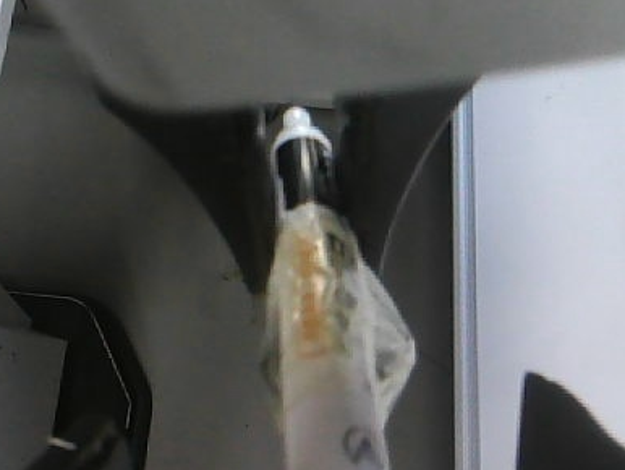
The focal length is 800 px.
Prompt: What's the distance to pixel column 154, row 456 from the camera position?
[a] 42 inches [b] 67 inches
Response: a

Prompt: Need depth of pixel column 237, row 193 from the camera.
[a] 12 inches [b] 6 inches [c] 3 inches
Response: b

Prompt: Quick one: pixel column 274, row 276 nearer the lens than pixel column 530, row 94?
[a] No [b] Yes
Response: b

